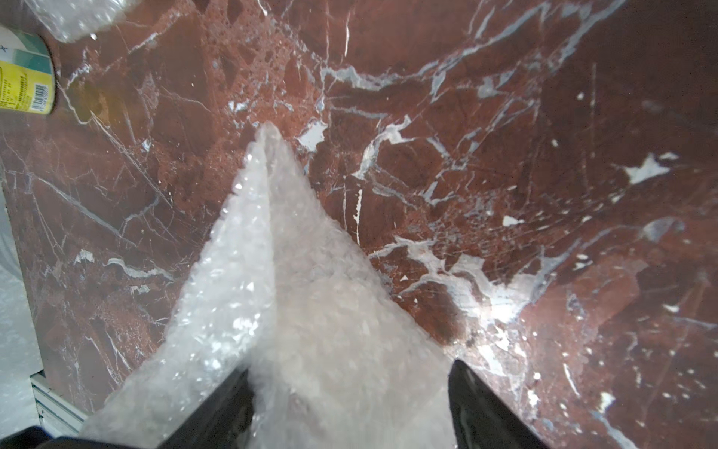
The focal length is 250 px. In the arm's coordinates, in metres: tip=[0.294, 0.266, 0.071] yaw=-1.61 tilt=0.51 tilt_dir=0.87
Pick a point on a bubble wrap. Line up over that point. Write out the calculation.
Bubble wrap: at (71, 19)
Where the gripper would land: (393, 301)
Offset right in the picture ≈ -0.176 m
Offset up in the picture ≈ 0.148 m
Picture right, in the arm's axes = (cos(yaw), sin(yaw)) = (cos(-1.61), sin(-1.61)) = (-0.039, -0.999)
Picture up, in the arm's axes = (-sin(yaw), cos(yaw)) = (0.999, -0.039)
Move = offset right · picture right + offset up · picture up = -0.176 · (-0.039, -0.999) + 0.148 · (0.999, -0.039) = (0.155, 0.170) m
Goal = tip + move = (0.294, 0.266) + (0.155, 0.170) = (0.449, 0.436) m
Length of the move = √(0.155² + 0.170²) = 0.230 m
Already lined up (within 0.02 m)? 0.230 ≥ 0.02, so no
